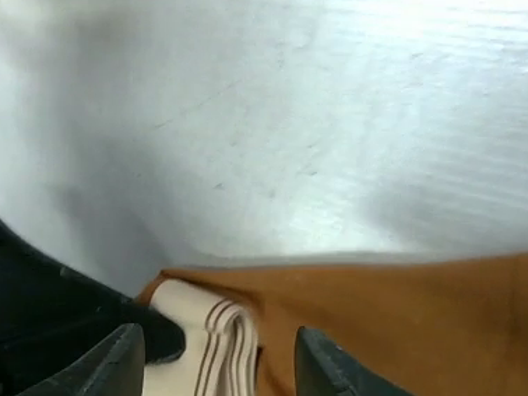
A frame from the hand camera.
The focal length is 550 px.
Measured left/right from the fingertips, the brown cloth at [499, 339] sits ninety-one millimetres to the right.
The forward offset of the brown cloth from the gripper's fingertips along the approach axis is ten millimetres.
